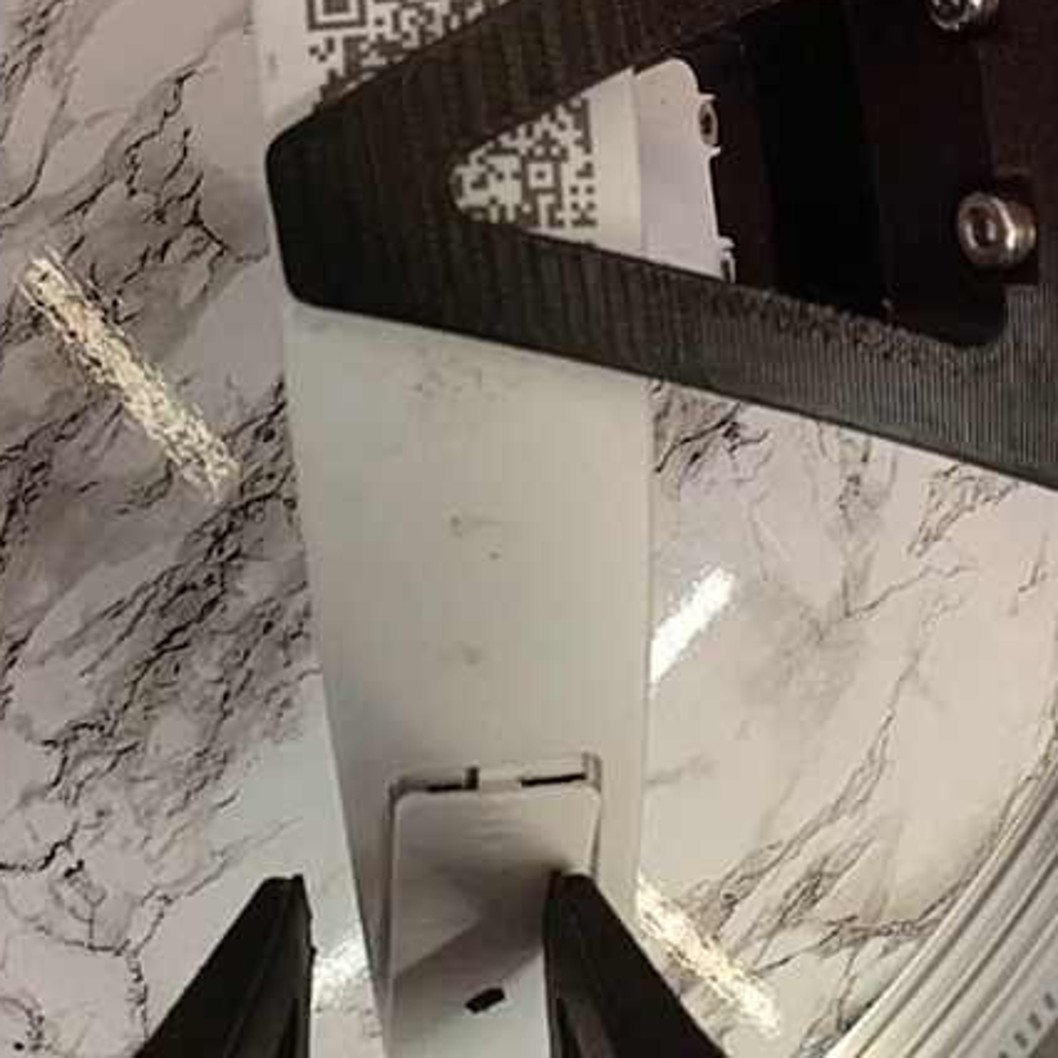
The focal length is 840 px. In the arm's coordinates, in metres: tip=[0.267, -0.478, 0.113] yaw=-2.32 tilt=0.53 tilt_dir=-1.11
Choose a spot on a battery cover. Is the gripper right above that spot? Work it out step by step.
Battery cover: pixel (490, 895)
Spot straight below the gripper: (426, 915)
Offset right in the picture ≈ 0.007 m
Offset up in the picture ≈ 0.003 m
Picture right, in the arm's axes = (cos(yaw), sin(yaw)) = (cos(-2.32), sin(-2.32)) = (-0.681, -0.732)
Picture up, in the arm's axes = (-sin(yaw), cos(yaw)) = (0.732, -0.681)
Move = offset right × picture right + offset up × picture up = 0.007 × (-0.681, -0.732) + 0.003 × (0.732, -0.681) = (-0.003, -0.007) m
New position = tip + move = (0.267, -0.478) + (-0.003, -0.007) = (0.264, -0.485) m
Length of the move = √((-0.003)² + (-0.007)²) = 0.008 m
Lined up (within 0.02 m)? 0.008 < 0.02, so yes
